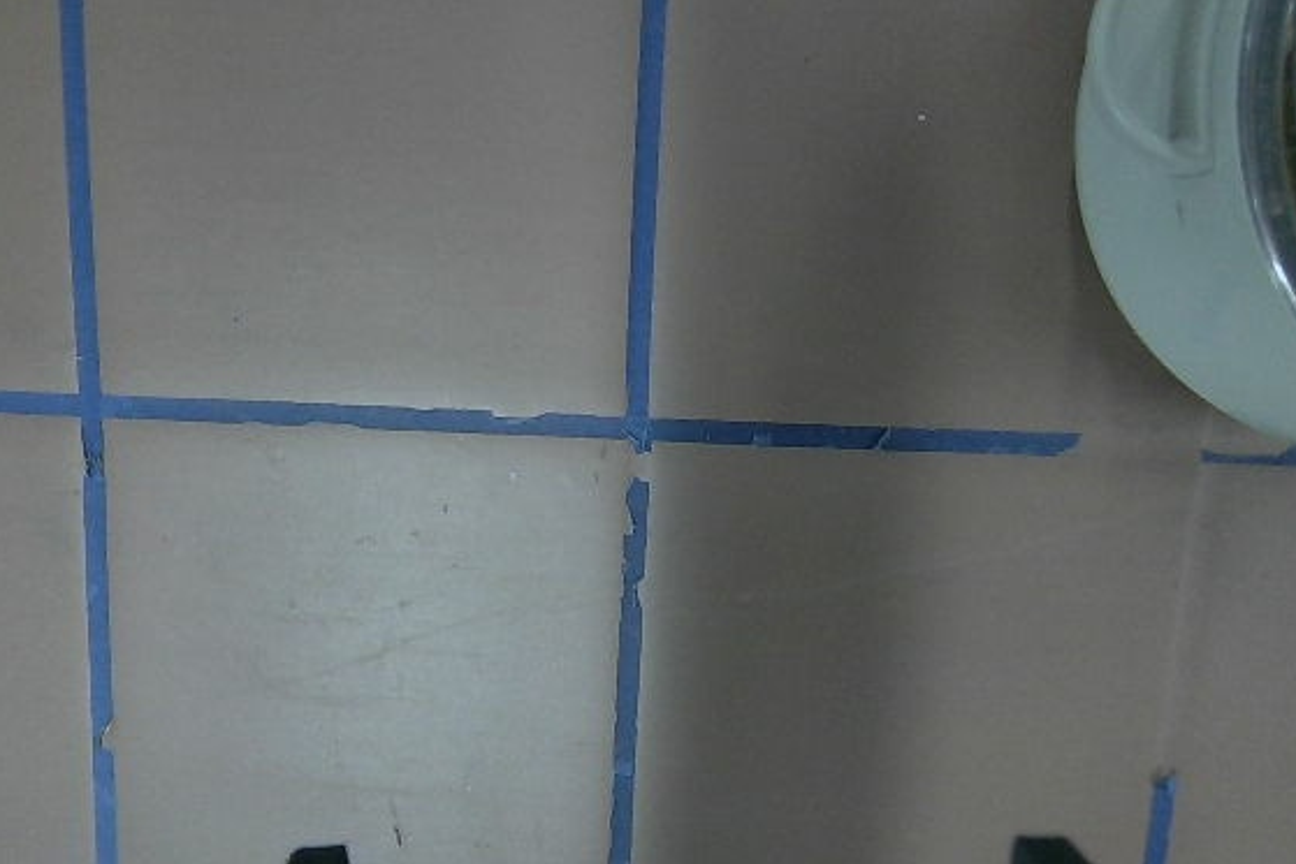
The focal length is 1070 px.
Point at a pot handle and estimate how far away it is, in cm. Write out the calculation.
Position in the image: (1151, 42)
Endpoints: (1090, 32), (1211, 48)
Size in the image = sqrt((1211 - 1090)^2 + (48 - 32)^2) = 122 px
Physical size ≈ 3.7 cm
Depth = focal length * physical size / size in the image = 1070 * 3.7 / 122 = 32.5 cm
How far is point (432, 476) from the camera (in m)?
0.464
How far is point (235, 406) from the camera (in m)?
0.462
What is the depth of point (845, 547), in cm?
46.1
